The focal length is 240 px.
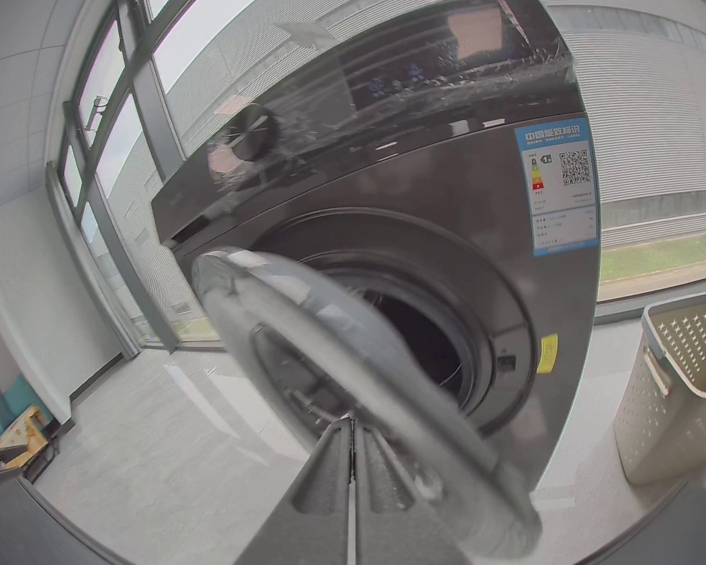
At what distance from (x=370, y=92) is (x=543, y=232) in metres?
0.185

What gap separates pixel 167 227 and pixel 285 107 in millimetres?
279

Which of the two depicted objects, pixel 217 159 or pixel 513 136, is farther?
pixel 217 159

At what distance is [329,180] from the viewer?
219 millimetres

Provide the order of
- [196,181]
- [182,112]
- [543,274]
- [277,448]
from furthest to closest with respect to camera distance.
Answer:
[182,112] > [277,448] > [196,181] > [543,274]

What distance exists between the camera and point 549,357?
0.721ft

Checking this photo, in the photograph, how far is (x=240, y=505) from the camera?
1.800 ft

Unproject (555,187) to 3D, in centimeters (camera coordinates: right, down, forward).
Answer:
(16.5, -7.8, 15.6)

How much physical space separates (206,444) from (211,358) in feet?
3.037

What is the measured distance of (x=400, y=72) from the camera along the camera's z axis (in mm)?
154

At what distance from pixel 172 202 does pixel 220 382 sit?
1324 millimetres

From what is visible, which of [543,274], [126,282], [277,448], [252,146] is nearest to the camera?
[543,274]

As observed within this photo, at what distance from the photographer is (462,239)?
20.6cm

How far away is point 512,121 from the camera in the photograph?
14.7cm

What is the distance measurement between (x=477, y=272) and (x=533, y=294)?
61 millimetres

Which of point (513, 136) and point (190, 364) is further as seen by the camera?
point (190, 364)

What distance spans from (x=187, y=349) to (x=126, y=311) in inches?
54.92

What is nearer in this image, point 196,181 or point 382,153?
point 382,153

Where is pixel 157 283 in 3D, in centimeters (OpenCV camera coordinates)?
(-168.4, -0.1, 173.7)

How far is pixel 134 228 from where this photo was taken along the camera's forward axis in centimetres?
153.0

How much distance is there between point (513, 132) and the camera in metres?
0.151

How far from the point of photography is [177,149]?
1008mm

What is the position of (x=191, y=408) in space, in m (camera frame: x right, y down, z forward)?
(-0.922, 0.718, 1.114)
